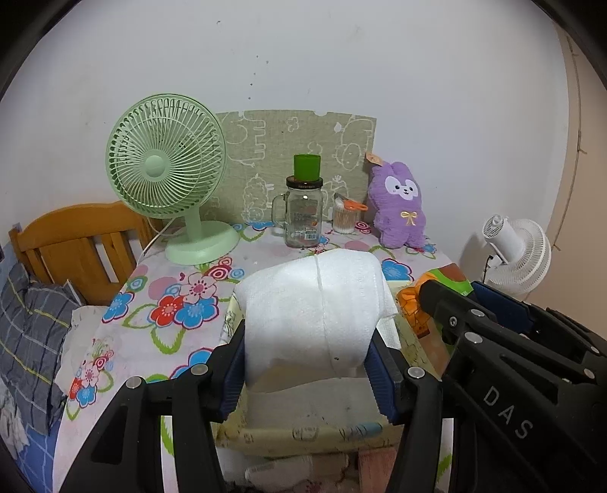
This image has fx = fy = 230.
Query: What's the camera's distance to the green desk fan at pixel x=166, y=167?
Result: 11.1 inches
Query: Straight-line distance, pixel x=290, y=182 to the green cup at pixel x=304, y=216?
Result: 2.9 inches
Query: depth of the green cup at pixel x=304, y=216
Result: 17.9 inches
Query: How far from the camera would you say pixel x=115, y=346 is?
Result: 9.8 inches
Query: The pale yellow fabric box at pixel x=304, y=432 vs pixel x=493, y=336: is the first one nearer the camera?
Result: Nope
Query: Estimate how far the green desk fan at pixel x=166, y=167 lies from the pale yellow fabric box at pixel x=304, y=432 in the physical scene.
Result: 14.3 inches
